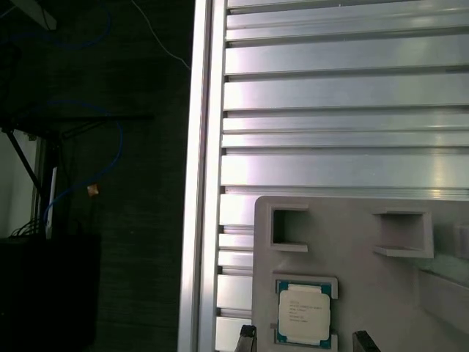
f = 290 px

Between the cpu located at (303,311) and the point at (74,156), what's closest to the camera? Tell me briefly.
The cpu located at (303,311), I think.

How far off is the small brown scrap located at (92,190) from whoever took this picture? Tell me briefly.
It's roughly 1103 mm from the lens.

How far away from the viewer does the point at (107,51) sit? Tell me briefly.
The point at (107,51) sits about 1158 mm away.

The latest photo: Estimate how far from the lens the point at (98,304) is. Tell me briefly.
Around 1065 mm.

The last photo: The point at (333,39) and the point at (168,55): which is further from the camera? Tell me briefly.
It would be the point at (168,55).

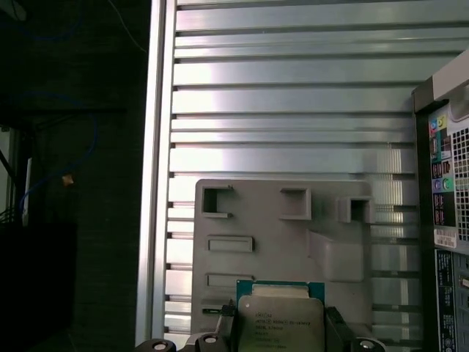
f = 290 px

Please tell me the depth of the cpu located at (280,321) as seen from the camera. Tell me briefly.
120 mm.

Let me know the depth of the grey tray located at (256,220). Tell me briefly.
It's 364 mm away.

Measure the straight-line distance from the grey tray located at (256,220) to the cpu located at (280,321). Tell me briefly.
That's roughly 244 mm.

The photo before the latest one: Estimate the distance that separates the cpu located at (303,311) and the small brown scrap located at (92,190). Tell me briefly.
1052 mm or so.

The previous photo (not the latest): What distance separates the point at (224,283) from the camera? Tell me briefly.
I'd say 283 mm.

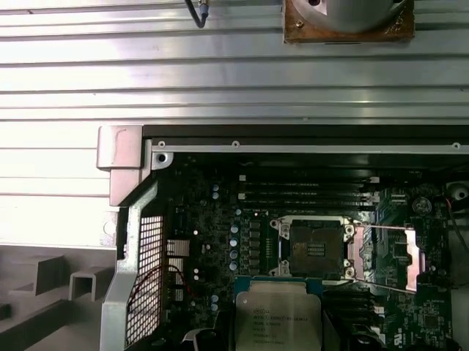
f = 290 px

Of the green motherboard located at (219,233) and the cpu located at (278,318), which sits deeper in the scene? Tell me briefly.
the green motherboard

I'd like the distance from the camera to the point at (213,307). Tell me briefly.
Somewhere near 318 mm.

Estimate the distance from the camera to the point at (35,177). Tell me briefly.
I'd estimate 380 mm.

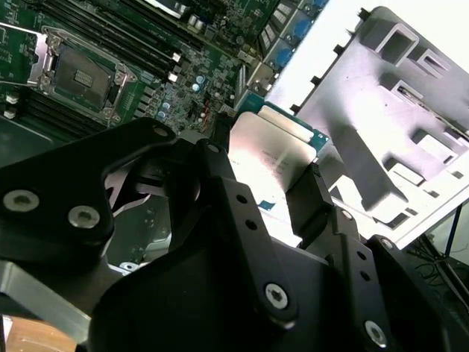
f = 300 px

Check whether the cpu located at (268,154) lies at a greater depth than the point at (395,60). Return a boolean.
False

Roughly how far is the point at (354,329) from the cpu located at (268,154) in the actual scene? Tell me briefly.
Close to 90 mm.

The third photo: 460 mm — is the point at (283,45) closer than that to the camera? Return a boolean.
True

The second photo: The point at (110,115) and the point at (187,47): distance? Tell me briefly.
Estimated: 993 mm.

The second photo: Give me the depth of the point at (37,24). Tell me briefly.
The depth is 1352 mm.

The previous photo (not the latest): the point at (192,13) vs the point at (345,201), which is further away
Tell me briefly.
Farther: the point at (192,13)

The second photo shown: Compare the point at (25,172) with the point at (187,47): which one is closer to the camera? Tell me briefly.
The closer one is the point at (187,47).

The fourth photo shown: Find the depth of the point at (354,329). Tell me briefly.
Around 68 mm.

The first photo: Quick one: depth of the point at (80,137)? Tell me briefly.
Somewhere near 1129 mm.

